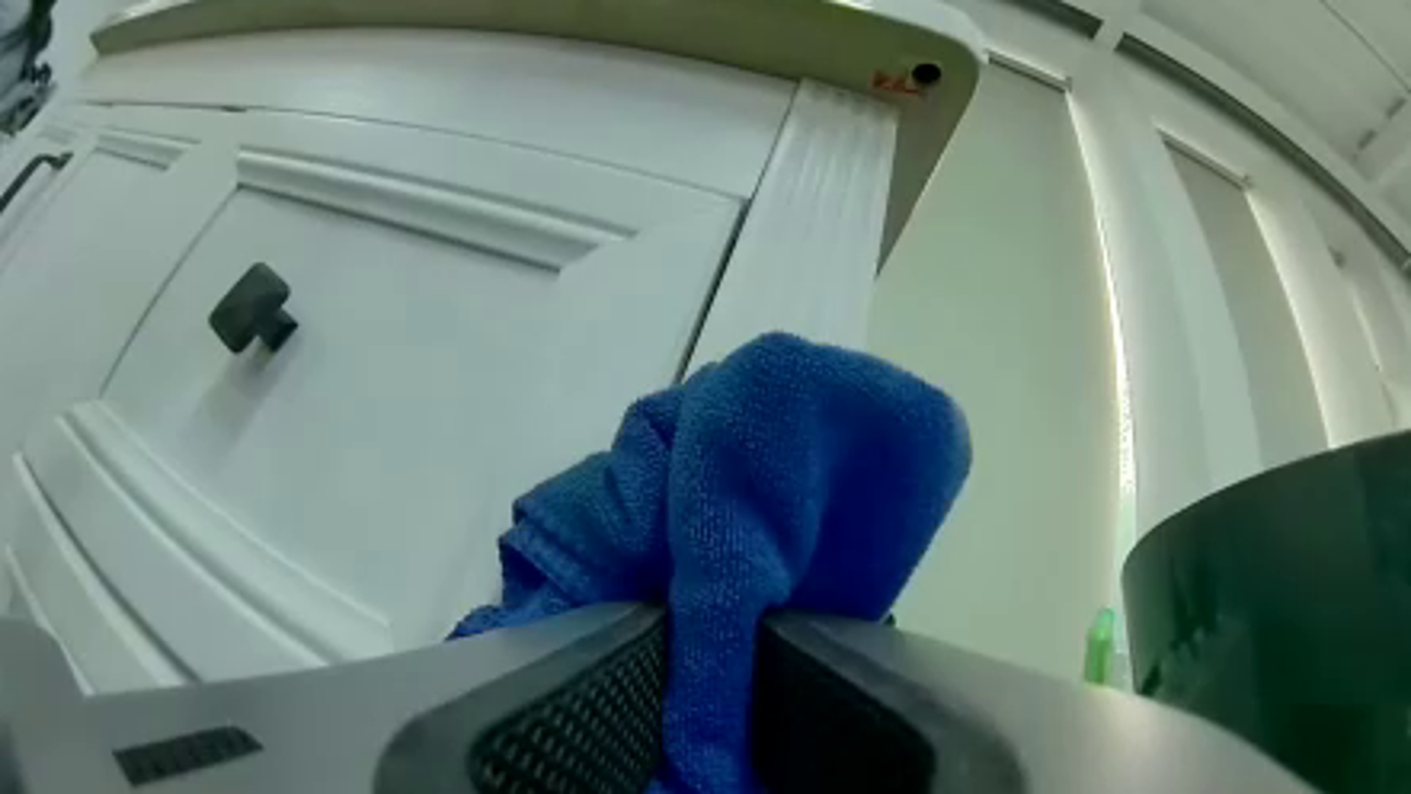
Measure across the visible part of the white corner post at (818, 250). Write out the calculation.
Physical size ≈ 5.0 cm
Edges: (742, 221), (874, 271)
Size in the image = √((874 − 742)² + (271 − 221)²) = 141 px
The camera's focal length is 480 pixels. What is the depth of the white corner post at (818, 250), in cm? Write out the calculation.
Distance from the camera = focal length × physical size ÷ size in the image = 480 × 5.0 ÷ 141 = 17.0 cm
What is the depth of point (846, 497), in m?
0.102
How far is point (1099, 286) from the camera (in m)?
1.029
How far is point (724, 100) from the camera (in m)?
0.207
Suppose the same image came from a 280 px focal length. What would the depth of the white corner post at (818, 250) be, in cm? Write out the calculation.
Distance from the camera = focal length × physical size ÷ size in the image = 280 × 5.0 ÷ 141 = 9.9 cm
